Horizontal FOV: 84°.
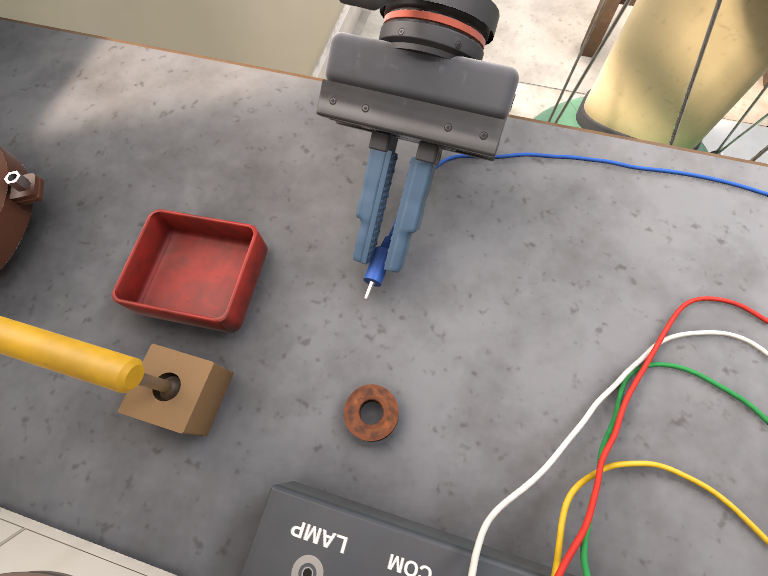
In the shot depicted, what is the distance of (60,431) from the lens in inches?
11.30

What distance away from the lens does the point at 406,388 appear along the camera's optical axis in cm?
28.9

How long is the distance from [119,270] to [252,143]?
0.150m

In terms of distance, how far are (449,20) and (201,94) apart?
10.50 inches

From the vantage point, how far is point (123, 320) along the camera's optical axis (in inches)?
12.40

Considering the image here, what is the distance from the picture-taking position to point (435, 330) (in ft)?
0.993

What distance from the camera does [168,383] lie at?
0.844ft

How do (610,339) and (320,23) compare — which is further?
(320,23)

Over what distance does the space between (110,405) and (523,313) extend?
0.293 m

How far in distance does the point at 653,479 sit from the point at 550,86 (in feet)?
4.784

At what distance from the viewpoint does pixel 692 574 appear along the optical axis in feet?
0.798

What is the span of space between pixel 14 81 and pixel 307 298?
1.235 feet

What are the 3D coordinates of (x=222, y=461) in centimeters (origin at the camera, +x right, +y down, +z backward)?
(-10.4, 11.2, -27.6)

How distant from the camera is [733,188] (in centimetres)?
33.6

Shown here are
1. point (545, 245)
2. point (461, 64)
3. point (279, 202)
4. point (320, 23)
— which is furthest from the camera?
point (320, 23)

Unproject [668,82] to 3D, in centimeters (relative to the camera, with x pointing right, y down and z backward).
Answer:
(58.5, -42.2, -87.8)

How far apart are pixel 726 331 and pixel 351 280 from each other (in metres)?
0.264

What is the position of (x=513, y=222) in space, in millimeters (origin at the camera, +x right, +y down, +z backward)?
(101, -51, -333)

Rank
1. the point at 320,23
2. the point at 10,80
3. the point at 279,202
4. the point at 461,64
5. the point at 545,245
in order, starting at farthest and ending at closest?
the point at 320,23, the point at 10,80, the point at 279,202, the point at 545,245, the point at 461,64

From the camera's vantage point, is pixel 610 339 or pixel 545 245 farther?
pixel 545 245

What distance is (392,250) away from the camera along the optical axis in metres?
0.282

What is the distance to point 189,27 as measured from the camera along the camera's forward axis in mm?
795

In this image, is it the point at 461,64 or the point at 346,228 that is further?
the point at 346,228
